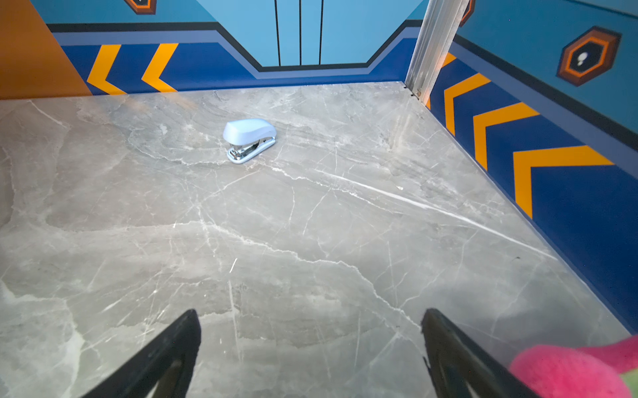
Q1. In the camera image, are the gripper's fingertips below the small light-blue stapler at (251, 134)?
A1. yes

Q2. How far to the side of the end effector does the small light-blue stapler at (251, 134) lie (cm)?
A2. 6.9 centimetres to the left

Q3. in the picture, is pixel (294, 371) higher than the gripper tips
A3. no

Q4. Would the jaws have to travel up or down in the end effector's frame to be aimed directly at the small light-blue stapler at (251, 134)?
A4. up

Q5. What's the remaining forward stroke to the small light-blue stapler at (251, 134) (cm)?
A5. 18.5 centimetres

